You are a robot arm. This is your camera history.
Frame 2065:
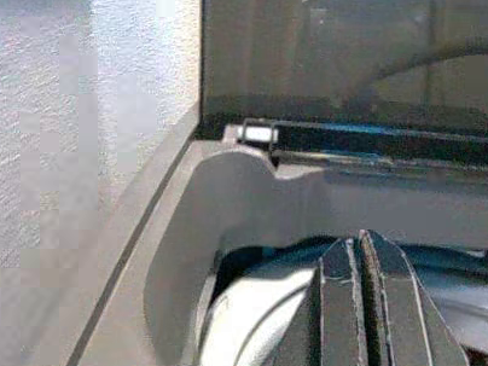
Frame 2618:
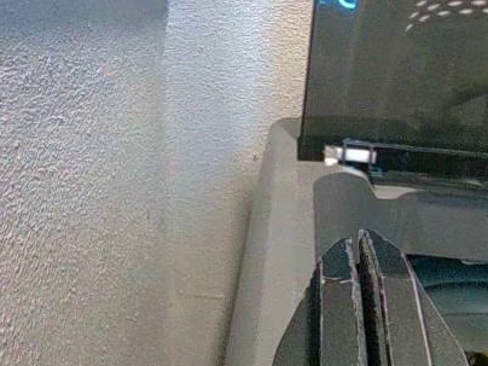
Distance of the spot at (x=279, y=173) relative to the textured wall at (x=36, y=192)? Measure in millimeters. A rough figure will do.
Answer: 164 mm.
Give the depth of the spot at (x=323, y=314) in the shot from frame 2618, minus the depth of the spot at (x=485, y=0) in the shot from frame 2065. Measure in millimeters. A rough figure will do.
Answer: -282 mm.
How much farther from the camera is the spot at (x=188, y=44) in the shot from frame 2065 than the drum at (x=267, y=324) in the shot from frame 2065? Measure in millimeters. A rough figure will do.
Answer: 138 mm.
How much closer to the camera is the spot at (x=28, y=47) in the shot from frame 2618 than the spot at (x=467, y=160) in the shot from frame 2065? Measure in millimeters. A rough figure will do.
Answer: 138 mm.
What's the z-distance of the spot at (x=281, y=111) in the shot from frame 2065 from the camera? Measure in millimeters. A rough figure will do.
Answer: 409 mm.
